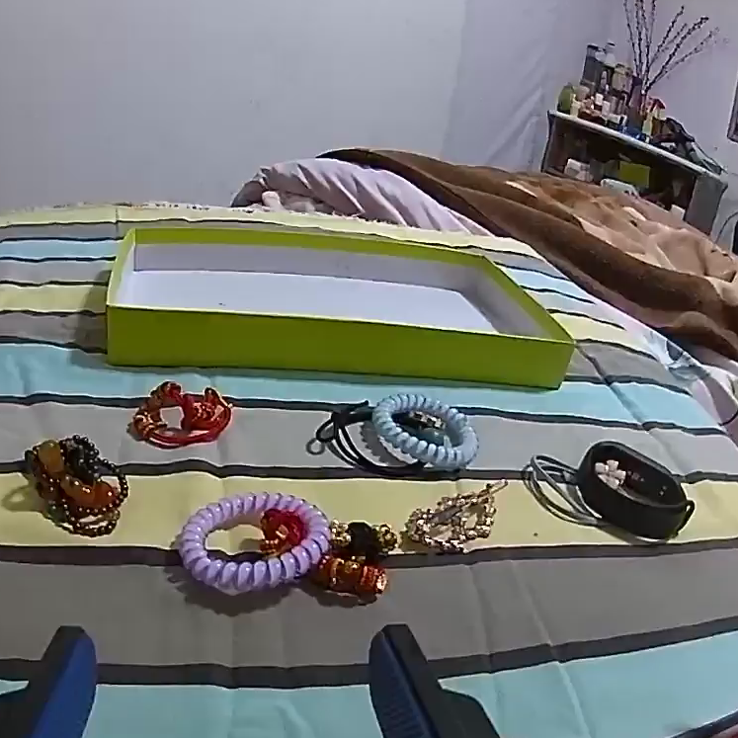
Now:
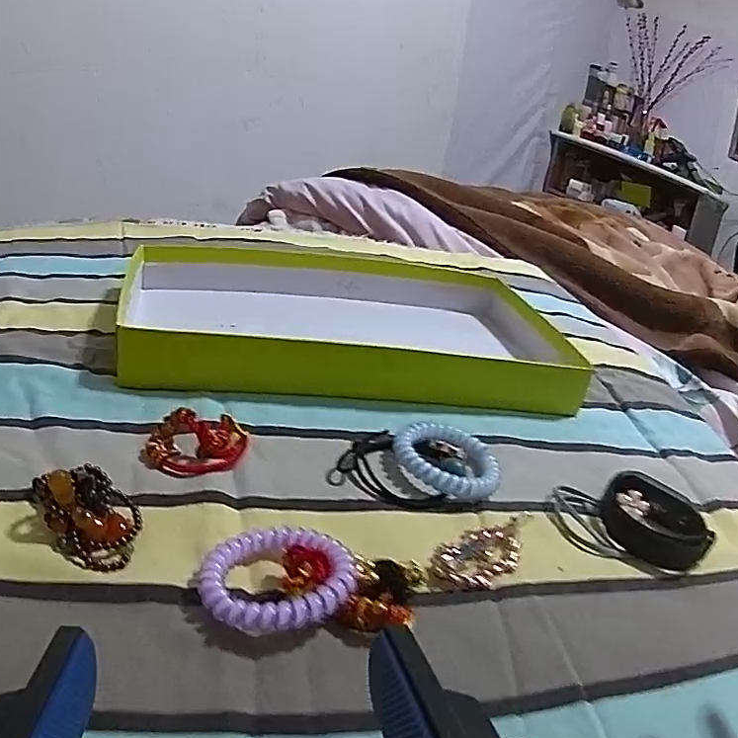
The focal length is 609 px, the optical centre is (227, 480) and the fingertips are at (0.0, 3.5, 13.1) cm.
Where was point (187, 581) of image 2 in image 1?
[169, 544]
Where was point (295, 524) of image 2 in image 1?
[274, 490]
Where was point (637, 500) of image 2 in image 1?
[616, 470]
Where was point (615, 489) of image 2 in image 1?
[594, 459]
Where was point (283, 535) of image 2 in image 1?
[261, 501]
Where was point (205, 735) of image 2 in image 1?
[184, 686]
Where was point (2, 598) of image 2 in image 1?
out of view
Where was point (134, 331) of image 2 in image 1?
[125, 310]
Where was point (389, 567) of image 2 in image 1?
[363, 530]
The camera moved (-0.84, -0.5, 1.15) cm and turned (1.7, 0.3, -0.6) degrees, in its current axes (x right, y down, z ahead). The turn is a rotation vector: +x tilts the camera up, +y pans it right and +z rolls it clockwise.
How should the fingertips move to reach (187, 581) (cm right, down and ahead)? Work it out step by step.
In image 1: (169, 544)
Lens distortion: small
Without the rotation = (169, 544) rotated by (-1.7, -0.3, 0.6) degrees = (165, 562)
Disparity in x = 165 − 187 = -22 px
Pixels from centre = 165 − 227 = -62 px
Depth = (focal length × move right − pixels from centre × move ahead) / disparity = (609 × (-0.84) − (-62) × 1.15) / (-22) = (-511.56 − (-71.3)) / (-22) = -440.26 / (-22) = 20.0 cm
Right of the camera = (x − centre x) × depth / focal length = (187 − 227) × 20.0 / 609 = -1.3 cm
Down from the camera = (y − centre y) × depth / focal length = (581 − 480) × 20.0 / 609 = 3.3 cm
From the fingertips = (right, down, depth) − fingertips = (-1.3, 3.3, 20.0) − (0.0, 3.5, 13.1) = (-1.3, -0.2, 6.9) cm
Between the fingers? no
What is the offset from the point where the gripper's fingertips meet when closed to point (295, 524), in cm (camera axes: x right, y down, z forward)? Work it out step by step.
In image 1: (274, 490)
Lens distortion: small
Without the rotation = (274, 490) rotated by (-1.7, -0.3, 0.6) degrees = (271, 509)
Disparity in x = 271 − 295 = -24 px
Pixels from centre = 271 − 227 = 44 px
Depth = (focal length × move right − pixels from centre × move ahead) / disparity = (609 × (-0.84) − 44 × 1.15) / (-24) = (-511.56 − 50.6) / (-24) = -562.16 / (-24) = 23.4 cm
Right of the camera = (x − centre x) × depth / focal length = (295 − 227) × 23.4 / 609 = 2.6 cm
Down from the camera = (y − centre y) × depth / focal length = (524 − 480) × 23.4 / 609 = 1.7 cm
From the fingertips = (right, down, depth) − fingertips = (2.6, 1.7, 23.4) − (0.0, 3.5, 13.1) = (2.6, -1.8, 10.3) cm
Between the fingers? no
